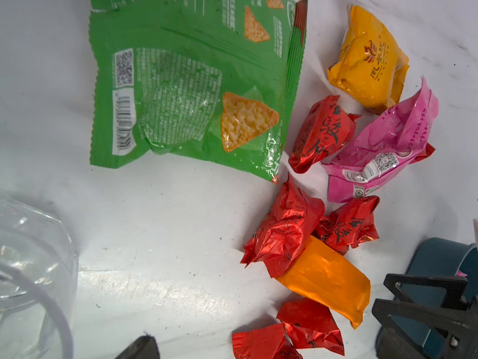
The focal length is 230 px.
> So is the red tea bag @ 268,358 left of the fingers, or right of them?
Easy: right.
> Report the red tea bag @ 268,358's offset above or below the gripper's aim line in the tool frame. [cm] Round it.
The gripper should go 14 cm down.
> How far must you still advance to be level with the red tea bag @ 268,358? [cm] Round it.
Close to 8 cm.
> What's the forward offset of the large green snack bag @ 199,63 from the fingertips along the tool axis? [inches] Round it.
3 in.
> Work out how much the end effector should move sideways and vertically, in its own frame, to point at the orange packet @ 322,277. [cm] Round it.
It's 7 cm right and 7 cm down.
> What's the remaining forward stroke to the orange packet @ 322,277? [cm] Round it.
About 12 cm, forward only.
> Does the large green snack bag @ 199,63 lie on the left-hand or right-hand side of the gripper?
Left, as far as I can tell.
